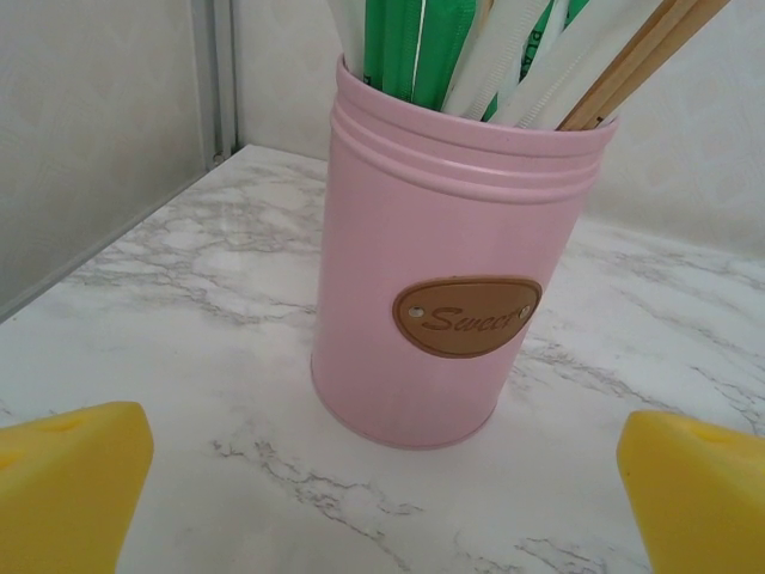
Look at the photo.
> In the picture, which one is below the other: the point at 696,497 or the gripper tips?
the point at 696,497
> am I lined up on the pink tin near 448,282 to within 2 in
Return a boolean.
true
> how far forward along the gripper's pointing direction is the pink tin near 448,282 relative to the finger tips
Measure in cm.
approx. 7.4 cm
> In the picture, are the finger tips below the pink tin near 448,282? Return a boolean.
true
